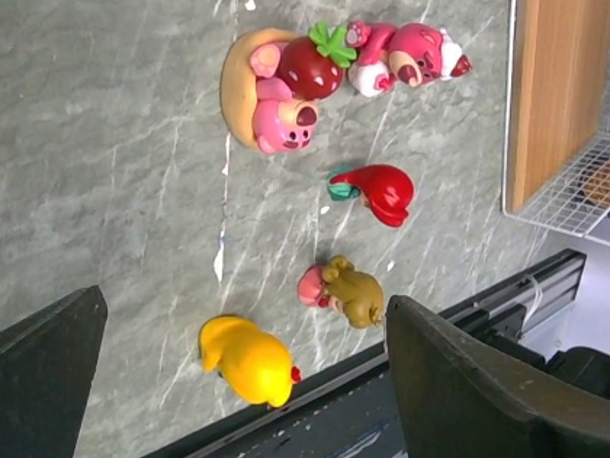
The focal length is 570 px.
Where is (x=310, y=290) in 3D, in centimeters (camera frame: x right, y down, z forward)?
(0.3, 4.1, 38.4)

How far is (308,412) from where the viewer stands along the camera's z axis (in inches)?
17.49

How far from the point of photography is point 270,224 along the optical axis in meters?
0.347

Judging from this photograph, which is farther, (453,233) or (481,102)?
(453,233)

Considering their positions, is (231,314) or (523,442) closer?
(523,442)

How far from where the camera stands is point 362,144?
15.19 inches

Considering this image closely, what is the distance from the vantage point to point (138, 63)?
0.251 meters

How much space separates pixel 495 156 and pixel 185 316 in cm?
34.3

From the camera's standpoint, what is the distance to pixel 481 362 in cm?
9.7

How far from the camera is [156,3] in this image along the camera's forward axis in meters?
0.248

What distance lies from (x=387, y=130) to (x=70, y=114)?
0.749 ft

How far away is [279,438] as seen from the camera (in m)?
0.426

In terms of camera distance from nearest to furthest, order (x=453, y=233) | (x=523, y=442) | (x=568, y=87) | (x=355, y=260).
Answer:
1. (x=523, y=442)
2. (x=355, y=260)
3. (x=453, y=233)
4. (x=568, y=87)

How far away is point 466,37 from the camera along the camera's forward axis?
43.6cm

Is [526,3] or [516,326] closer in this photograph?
[526,3]

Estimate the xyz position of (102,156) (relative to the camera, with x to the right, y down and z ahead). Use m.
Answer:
(-0.092, -0.033, 0.253)

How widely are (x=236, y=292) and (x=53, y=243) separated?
12.3cm

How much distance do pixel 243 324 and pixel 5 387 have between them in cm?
24.7

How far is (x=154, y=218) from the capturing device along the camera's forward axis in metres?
0.284

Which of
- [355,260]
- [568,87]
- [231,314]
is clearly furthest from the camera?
[568,87]

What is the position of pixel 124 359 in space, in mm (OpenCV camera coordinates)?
(-97, 70, 299)

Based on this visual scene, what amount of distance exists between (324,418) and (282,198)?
20.9cm
